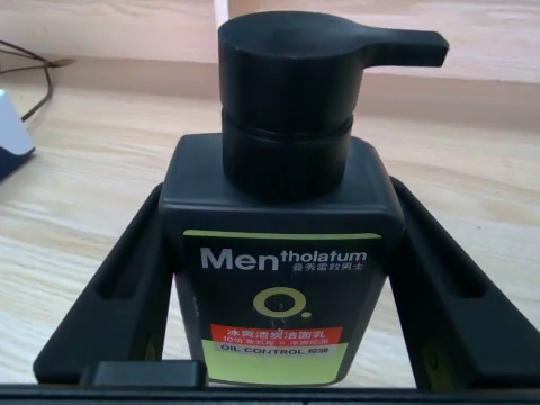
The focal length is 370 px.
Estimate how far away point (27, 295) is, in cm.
23.6
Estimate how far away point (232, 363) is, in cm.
12.3
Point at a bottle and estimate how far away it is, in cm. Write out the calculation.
Position in the image: (281, 215)
Opposite edges: (169, 169), (402, 225)
Apparent size = √((402 - 169)² + (225 - 169)²) = 240 px
Physical size ≈ 6.1 cm
Distance = focal length × physical size / apparent size = 370 × 6.1 / 240 = 9.4 cm
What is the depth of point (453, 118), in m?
0.371
